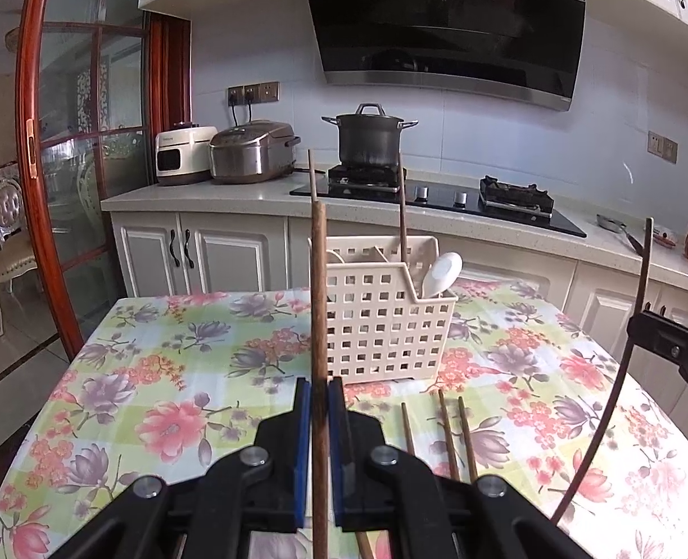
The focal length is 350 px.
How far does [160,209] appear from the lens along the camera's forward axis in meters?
0.978

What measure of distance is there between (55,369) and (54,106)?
1324 mm

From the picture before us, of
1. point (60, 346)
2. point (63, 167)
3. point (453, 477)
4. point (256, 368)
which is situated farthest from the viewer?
point (60, 346)

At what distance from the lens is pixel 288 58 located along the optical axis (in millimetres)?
1238

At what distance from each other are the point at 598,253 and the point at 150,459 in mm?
910

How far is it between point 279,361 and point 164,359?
0.153 metres

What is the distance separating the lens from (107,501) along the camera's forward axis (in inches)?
7.93

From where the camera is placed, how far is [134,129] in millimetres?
1301

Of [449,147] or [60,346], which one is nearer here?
[449,147]

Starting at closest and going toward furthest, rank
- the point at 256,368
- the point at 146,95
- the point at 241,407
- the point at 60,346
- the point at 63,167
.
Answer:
1. the point at 241,407
2. the point at 256,368
3. the point at 63,167
4. the point at 146,95
5. the point at 60,346

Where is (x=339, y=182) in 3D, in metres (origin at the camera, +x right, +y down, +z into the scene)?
(-0.010, -0.295, 1.030)

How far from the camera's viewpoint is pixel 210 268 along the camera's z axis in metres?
1.039

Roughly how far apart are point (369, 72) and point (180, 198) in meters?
0.785

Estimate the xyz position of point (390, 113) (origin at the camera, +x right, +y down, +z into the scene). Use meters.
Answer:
(0.189, -0.645, 1.231)

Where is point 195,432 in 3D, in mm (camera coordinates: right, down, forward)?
(-146, 150, 296)

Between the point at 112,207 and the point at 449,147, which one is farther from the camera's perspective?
the point at 449,147

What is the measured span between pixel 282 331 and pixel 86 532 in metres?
0.437

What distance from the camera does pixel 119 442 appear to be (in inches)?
10.42

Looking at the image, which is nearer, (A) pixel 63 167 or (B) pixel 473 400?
(B) pixel 473 400

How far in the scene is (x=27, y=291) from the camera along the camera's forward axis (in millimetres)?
2064

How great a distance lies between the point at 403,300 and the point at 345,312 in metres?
0.058

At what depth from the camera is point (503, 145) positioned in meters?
1.151

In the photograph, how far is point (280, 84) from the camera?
4.249 ft
